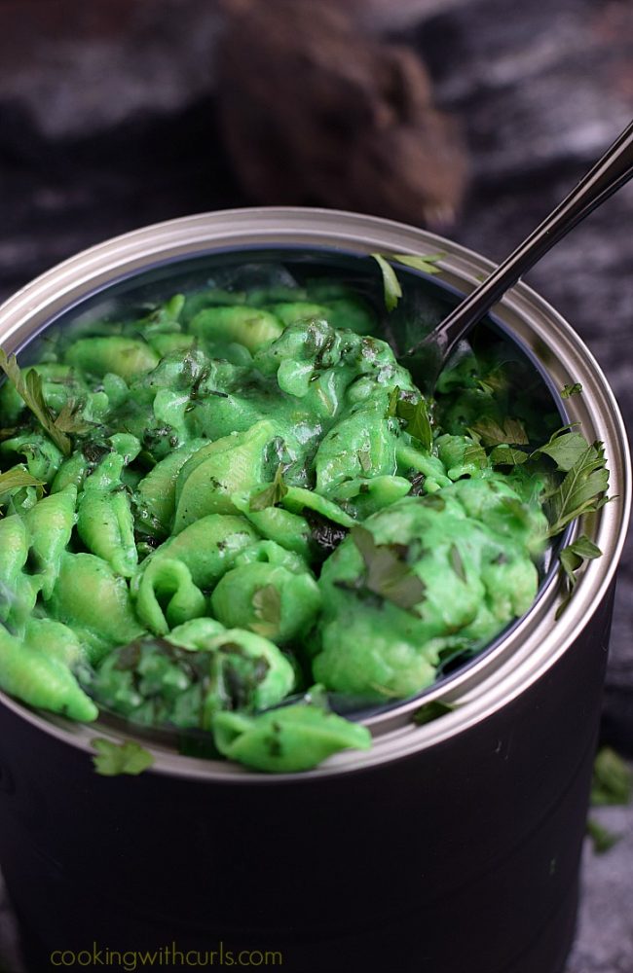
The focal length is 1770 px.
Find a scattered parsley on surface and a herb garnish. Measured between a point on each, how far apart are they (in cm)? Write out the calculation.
Scattered parsley on surface: at (120, 757), depth ≈ 33.1 cm
Herb garnish: at (579, 488), depth ≈ 36.4 cm
Gap in the image plane ≈ 10.4 cm
Depth gap = 36.4 - 33.1 = 3.3 cm
Distance = √(gap in the image plane² + depth gap²) = √(10.4² + 3.3²) = 10.9 cm
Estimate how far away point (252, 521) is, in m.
0.363
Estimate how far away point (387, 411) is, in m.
0.382
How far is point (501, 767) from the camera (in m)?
0.357
